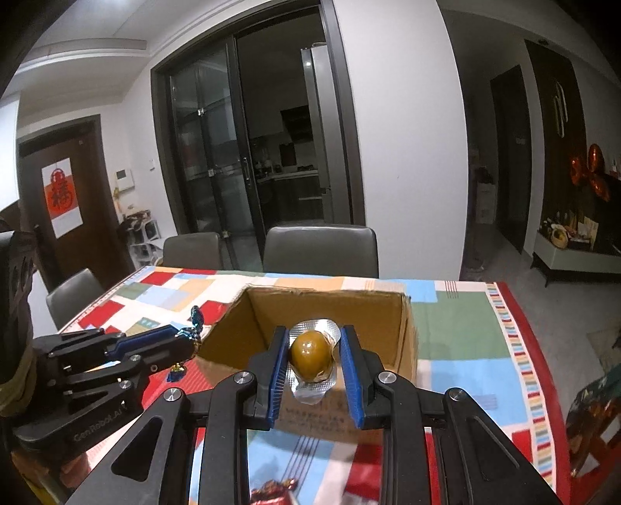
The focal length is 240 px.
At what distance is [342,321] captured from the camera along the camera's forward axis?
330mm

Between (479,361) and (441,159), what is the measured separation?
1.079 metres

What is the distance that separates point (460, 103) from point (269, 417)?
139.9 centimetres

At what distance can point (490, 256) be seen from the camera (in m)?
2.003

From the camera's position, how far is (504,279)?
1.609 metres

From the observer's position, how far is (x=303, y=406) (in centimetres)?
21.2

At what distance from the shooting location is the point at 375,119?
1.035 metres

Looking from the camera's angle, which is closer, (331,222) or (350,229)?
(350,229)

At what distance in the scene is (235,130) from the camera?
4.557ft

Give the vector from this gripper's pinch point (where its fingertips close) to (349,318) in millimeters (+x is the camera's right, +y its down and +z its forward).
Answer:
(48, 33, 194)

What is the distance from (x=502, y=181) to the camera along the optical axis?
2256mm

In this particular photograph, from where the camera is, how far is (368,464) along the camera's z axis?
220 millimetres

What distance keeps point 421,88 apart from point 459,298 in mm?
1073

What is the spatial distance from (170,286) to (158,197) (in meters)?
1.456

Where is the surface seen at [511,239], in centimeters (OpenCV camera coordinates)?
(240.4, -33.8, 216.7)

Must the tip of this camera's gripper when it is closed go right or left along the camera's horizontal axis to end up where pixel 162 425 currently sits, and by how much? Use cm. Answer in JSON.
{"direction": "left", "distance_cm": 4.8}

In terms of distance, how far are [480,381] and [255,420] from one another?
1.267ft

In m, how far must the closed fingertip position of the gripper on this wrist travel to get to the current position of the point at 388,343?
0.240

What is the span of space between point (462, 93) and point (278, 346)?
1.394 metres

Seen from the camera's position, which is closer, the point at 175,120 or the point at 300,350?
the point at 300,350

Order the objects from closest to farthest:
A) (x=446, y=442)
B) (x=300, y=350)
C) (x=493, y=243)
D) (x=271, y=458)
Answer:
(x=446, y=442) → (x=300, y=350) → (x=271, y=458) → (x=493, y=243)

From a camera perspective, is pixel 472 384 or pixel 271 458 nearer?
pixel 271 458

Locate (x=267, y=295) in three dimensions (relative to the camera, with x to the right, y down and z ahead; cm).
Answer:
(-6.8, 4.0, 34.2)

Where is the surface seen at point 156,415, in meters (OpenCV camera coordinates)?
(-0.048, 0.045, 0.050)

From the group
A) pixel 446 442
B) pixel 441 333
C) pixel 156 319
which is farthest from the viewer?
pixel 156 319

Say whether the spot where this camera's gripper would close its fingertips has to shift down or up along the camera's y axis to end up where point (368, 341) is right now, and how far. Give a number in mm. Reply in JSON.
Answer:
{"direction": "down", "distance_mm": 73}

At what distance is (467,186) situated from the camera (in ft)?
3.421
